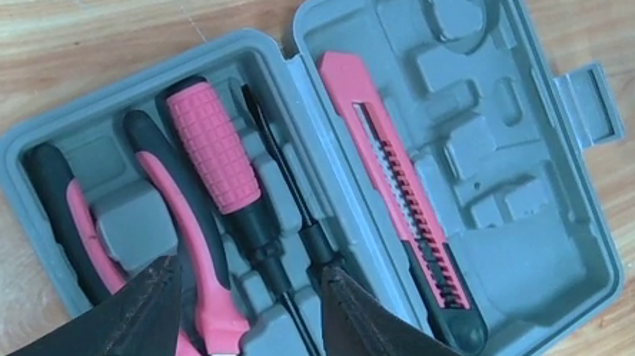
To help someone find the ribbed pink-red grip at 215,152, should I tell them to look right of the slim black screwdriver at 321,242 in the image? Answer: no
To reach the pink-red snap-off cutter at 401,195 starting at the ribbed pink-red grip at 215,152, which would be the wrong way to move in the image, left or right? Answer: left
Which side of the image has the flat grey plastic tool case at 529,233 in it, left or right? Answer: right
